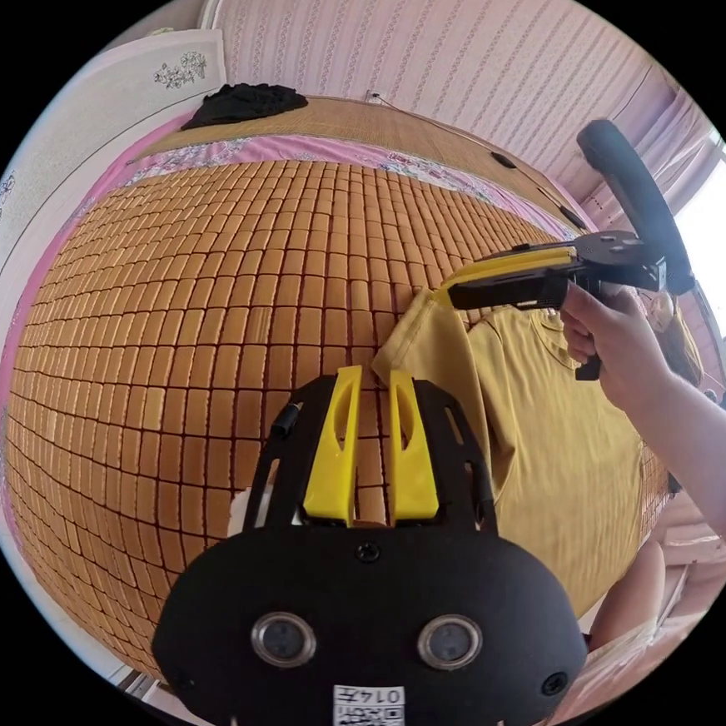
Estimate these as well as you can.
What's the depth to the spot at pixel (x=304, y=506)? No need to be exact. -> 60 mm, roughly.
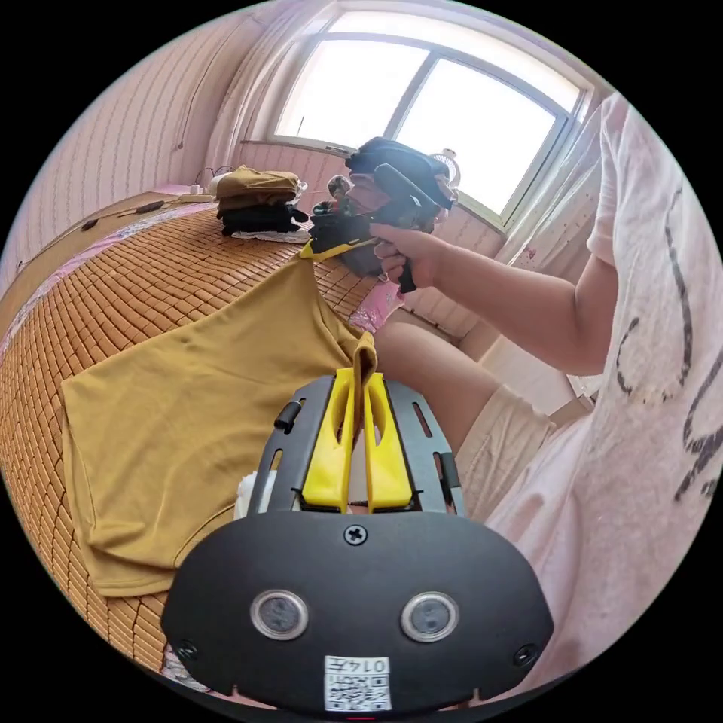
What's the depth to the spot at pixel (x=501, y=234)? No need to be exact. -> 1113 mm, roughly.
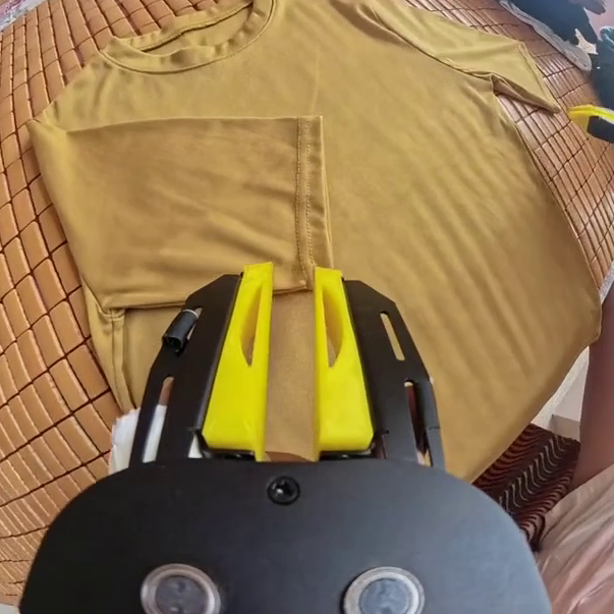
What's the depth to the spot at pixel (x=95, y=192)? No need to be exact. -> 198 mm, roughly.
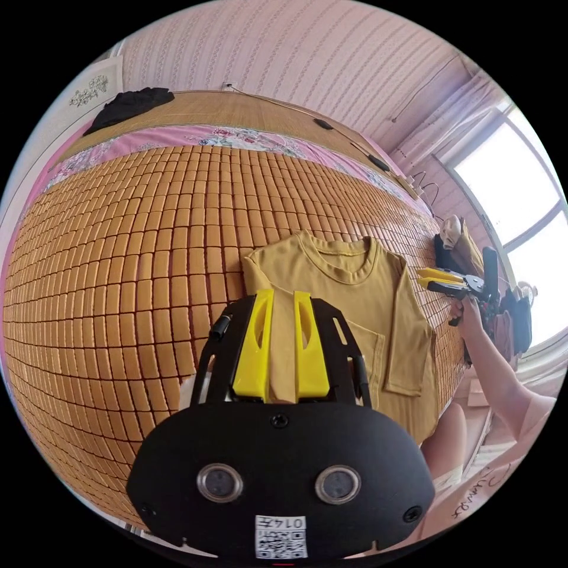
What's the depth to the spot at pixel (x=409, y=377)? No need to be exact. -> 294 mm, roughly.
